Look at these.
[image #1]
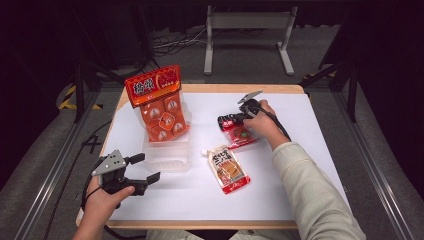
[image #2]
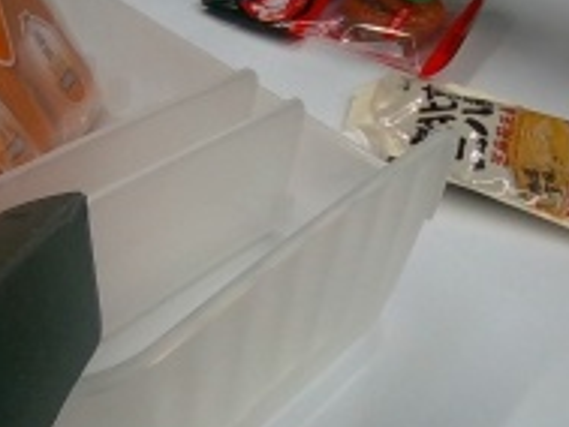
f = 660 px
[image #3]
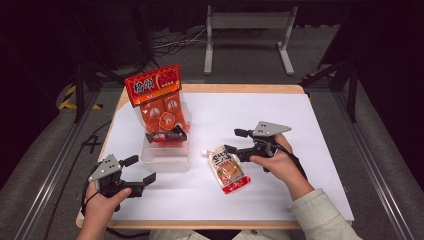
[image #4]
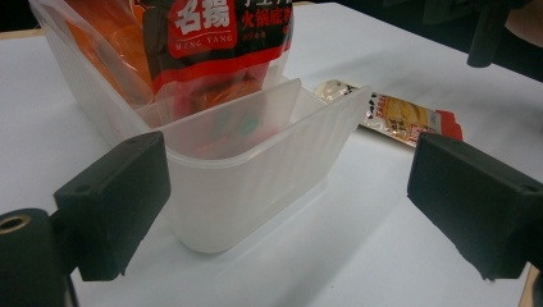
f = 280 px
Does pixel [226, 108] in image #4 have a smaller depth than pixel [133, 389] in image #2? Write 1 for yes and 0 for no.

0

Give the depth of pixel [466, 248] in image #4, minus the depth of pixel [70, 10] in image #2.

-227 mm.

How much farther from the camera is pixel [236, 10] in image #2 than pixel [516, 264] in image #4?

327 mm.

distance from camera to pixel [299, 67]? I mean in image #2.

362 mm.

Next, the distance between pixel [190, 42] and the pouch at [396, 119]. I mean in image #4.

229 mm.

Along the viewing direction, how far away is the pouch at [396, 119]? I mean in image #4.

290 mm.

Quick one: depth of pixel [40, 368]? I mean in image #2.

83 mm.

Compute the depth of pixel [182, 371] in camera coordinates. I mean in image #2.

118 mm.

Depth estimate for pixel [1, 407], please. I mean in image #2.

73 mm.

